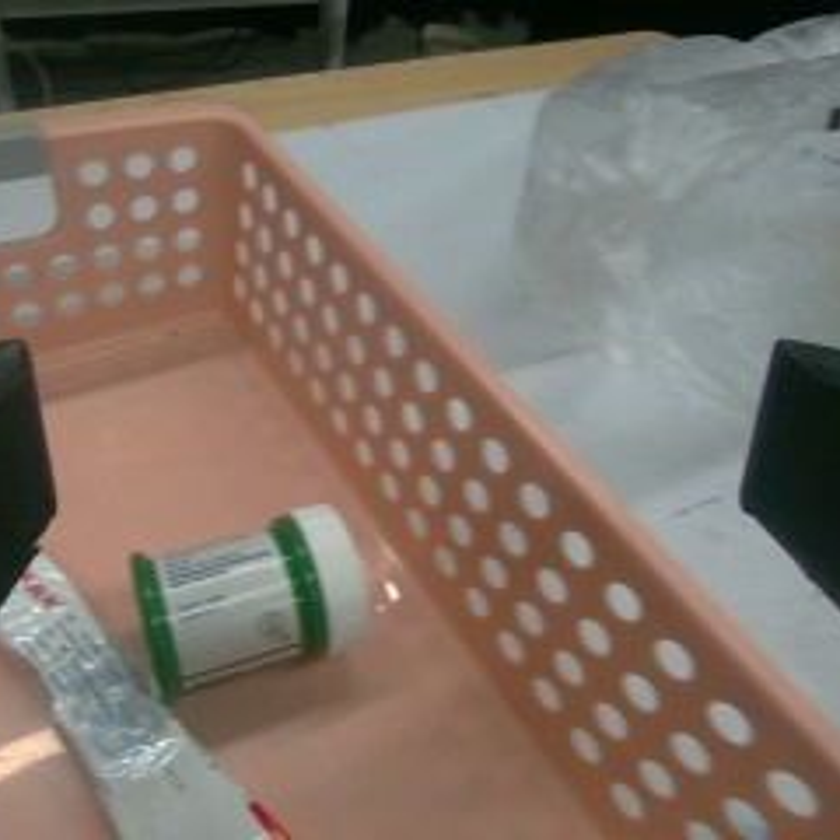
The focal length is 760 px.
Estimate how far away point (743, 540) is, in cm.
26.8
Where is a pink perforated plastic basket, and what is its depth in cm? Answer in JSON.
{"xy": [558, 705], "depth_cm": 19.2}
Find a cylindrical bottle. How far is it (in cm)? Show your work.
Pixel: (253, 600)
Edge pixels: (145, 629), (361, 568)
Size in pixels = √((361 − 145)² + (629 − 568)²) = 224 px
Real size ≈ 5.4 cm
Distance from the camera = focal length × real size / size in pixels = 760 × 5.4 / 224 = 18.3 cm
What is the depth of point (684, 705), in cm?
15.7
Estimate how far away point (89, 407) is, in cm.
26.4
